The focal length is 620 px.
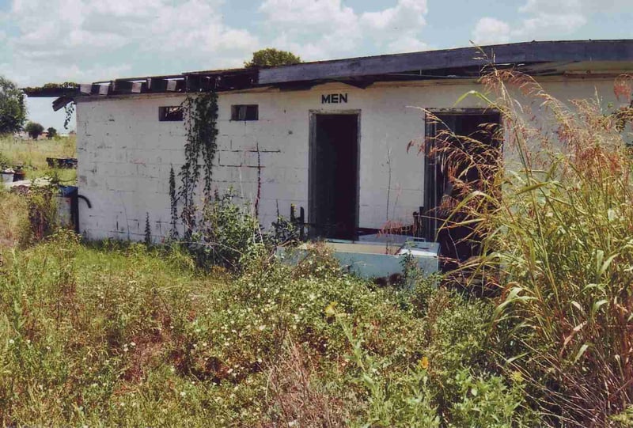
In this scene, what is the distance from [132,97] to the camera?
11078 mm

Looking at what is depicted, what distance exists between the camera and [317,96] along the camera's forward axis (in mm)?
9242

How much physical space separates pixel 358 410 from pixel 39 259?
16.5 feet

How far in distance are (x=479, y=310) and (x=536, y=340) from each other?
31.5 inches

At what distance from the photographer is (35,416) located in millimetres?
4148

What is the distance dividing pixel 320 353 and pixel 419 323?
0.94 metres

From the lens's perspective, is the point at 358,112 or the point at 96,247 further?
the point at 96,247

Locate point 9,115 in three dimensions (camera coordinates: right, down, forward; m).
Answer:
(-21.44, -6.90, 43.50)

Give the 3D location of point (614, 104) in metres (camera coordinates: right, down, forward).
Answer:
(3.51, -1.30, 7.36)

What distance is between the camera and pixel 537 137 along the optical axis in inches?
160

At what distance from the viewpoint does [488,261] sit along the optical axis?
3.92m

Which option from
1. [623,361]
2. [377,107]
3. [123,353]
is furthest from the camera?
[377,107]

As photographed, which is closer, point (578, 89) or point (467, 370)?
point (467, 370)

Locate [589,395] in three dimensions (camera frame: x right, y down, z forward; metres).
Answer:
(1.52, 1.01, 3.48)

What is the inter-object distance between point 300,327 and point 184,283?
2.39 meters

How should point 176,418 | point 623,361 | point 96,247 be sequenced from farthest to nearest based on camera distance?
point 96,247 > point 176,418 > point 623,361

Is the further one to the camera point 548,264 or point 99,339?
point 99,339

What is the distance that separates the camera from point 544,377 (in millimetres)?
3611

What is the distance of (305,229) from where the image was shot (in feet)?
30.7

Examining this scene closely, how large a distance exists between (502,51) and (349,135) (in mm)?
3842

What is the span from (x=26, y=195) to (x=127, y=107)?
284 centimetres

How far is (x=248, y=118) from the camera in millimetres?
9953

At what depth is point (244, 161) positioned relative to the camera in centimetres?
995
